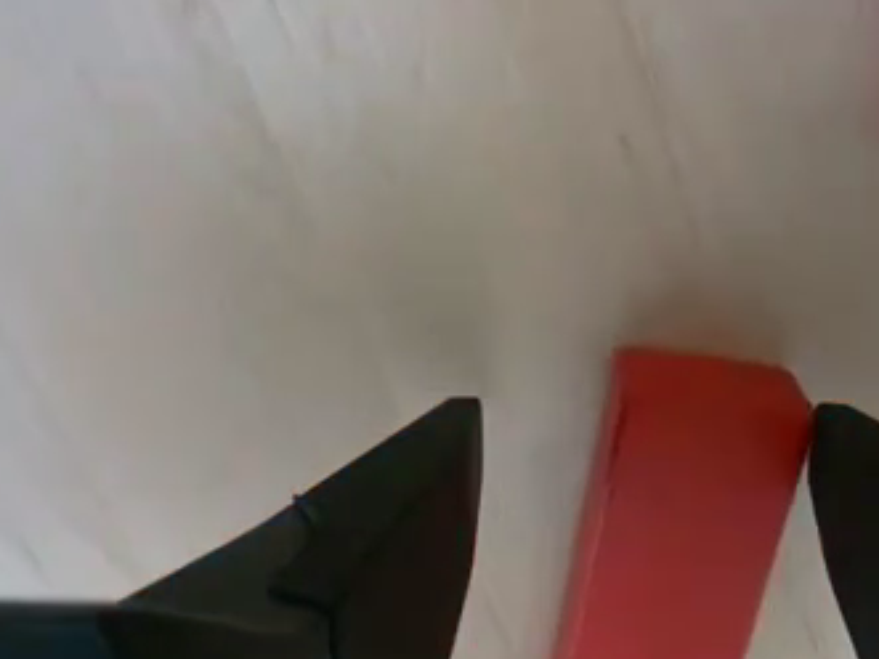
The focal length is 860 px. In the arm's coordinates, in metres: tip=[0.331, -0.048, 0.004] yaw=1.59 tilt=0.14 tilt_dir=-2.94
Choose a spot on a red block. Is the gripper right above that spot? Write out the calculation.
Red block: at (675, 548)
Going straight down, the gripper lands at: (650, 439)
Offset right in the picture ≈ 0.004 m
Offset up in the picture ≈ -0.016 m
Picture right, in the arm's axes = (cos(yaw), sin(yaw)) = (cos(1.59), sin(1.59)) = (-0.019, 1.000)
Picture up, in the arm's axes = (-sin(yaw), cos(yaw)) = (-1.000, -0.019)
Move = offset right * picture right + offset up * picture up = 0.004 * (-0.019, 1.000) + (-0.016) * (-1.000, -0.019) = (0.016, 0.004) m
New position = tip + move = (0.331, -0.048) + (0.016, 0.004) = (0.347, -0.044) m
Distance to move = sqrt(0.016^2 + 0.004^2) = 0.016 m
Lined up (within 0.02 m)? 0.016 < 0.02, so yes
